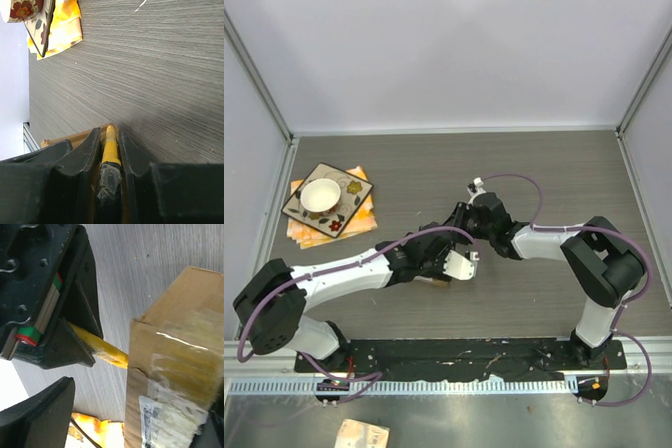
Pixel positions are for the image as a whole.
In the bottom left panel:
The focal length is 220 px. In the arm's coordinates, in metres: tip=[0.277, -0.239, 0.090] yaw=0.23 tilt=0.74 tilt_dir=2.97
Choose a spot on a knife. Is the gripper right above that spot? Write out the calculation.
Knife: at (106, 349)
Where the gripper would land: (177, 338)
Offset right in the picture ~ -0.019 m
Offset up in the picture ~ 0.017 m (as if seen from straight overhead; perspective puts the point's pixel below the landing spot)
Picture right, in the arm's axes = (cos(yaw), sin(yaw)) = (cos(0.23), sin(0.23)) = (0.974, 0.228)
Picture up, in the arm's axes = (-sin(yaw), cos(yaw)) = (-0.228, 0.974)
Move = offset right * picture right + offset up * picture up = -0.019 * (0.974, 0.228) + 0.017 * (-0.228, 0.974) = (-0.022, 0.012) m
Target = tip + move = (0.277, -0.239) + (-0.022, 0.012) = (0.255, -0.227) m
Distance to move = sqrt((-0.022)**2 + 0.012**2) = 0.025 m
Lined up (within 0.02 m)? 0.025 >= 0.02, so no
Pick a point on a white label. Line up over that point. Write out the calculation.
White label: at (164, 428)
Where the gripper would land: (177, 338)
Offset right in the picture ~ 0.045 m (as if seen from straight overhead; perspective puts the point's pixel left of the landing spot)
Offset up in the picture ~ 0.011 m (as if seen from straight overhead; perspective puts the point's pixel below the landing spot)
Picture right, in the arm's axes = (cos(yaw), sin(yaw)) = (cos(0.23), sin(0.23)) = (0.974, 0.228)
Picture up, in the arm's axes = (-sin(yaw), cos(yaw)) = (-0.228, 0.974)
Move = offset right * picture right + offset up * picture up = 0.045 * (0.974, 0.228) + 0.011 * (-0.228, 0.974) = (0.041, 0.021) m
Target = tip + move = (0.277, -0.239) + (0.041, 0.021) = (0.318, -0.218) m
Distance to move = sqrt(0.041**2 + 0.021**2) = 0.046 m
Lined up before moving (within 0.02 m)? 0.046 >= 0.02, so no
